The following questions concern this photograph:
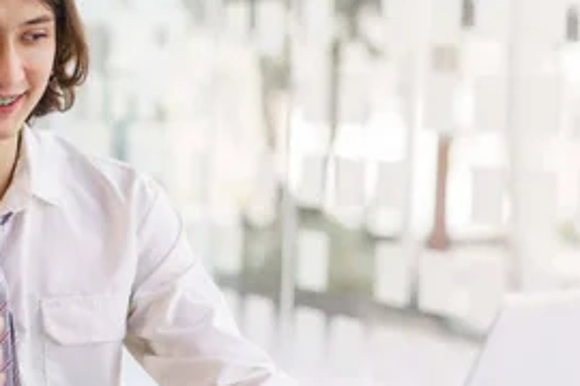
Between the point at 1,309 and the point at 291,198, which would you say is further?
the point at 291,198

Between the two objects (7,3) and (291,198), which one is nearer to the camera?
(7,3)

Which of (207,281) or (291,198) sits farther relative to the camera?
(291,198)

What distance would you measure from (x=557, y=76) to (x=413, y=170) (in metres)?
0.57

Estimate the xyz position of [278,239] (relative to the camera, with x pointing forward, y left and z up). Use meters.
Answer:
(4.73, 0.03, -0.13)

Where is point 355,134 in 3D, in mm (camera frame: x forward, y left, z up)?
(4488, -172, 156)

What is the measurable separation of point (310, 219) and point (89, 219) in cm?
225

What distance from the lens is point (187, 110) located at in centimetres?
467

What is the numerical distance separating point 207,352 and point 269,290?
2.45 m

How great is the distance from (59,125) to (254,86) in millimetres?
580

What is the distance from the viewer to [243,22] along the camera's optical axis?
469 centimetres

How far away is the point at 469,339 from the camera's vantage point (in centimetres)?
407

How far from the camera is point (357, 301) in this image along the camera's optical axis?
176 inches

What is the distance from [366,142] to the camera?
4.44m

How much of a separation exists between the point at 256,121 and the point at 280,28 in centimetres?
27

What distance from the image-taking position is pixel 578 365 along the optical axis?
175 centimetres

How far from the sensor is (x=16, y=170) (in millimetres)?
2370

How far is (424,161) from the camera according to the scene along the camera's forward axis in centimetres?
418

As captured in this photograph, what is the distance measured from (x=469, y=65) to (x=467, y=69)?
14 millimetres

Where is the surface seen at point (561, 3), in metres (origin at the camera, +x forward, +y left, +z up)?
(3.76, -0.59, 0.42)

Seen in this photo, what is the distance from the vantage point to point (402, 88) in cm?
430
